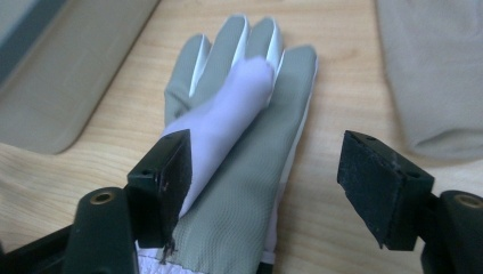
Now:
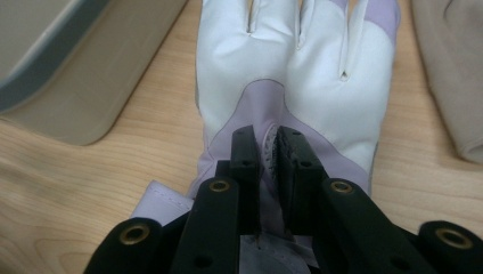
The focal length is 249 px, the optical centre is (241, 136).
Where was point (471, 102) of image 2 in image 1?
[426, 89]
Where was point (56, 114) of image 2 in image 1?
[12, 127]
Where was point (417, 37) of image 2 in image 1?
[378, 21]
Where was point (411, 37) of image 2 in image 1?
[373, 21]
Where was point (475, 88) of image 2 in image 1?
[432, 73]
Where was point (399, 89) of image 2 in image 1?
[355, 80]
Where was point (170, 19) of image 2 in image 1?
[136, 26]
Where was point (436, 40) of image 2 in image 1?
[396, 23]
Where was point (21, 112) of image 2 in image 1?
out of view
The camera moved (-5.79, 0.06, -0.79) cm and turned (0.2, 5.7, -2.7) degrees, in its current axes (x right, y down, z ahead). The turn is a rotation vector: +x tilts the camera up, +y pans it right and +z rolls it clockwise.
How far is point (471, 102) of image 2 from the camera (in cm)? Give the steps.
In image 1: (426, 89)
Lens distortion: small
With the camera's turn undone = (426, 89) rotated by (-0.2, -5.7, 2.7) degrees = (392, 101)
Disparity in x = 392 - 471 = -79 px
Pixels from centre = 392 - 241 = 151 px
Depth = (focal length * move right - pixels from centre * move ahead) / disparity = (249 * (-5.79) - 151 * (-0.79)) / (-79) = (-1441.71 - (-119.29)) / (-79) = -1322.42 / (-79) = 16.7 cm
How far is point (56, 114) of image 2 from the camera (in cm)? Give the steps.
In image 1: (12, 127)
Lens distortion: small
With the camera's turn undone = (12, 127) rotated by (-0.2, -5.7, 2.7) degrees = (-38, 114)
Disparity in x = -38 - 56 = -94 px
Pixels from centre = -38 - 241 = -279 px
Depth = (focal length * move right - pixels from centre * move ahead) / disparity = (249 * (-5.79) - (-279) * (-0.79)) / (-94) = (-1441.71 - 220.41) / (-94) = -1662.12 / (-94) = 17.7 cm
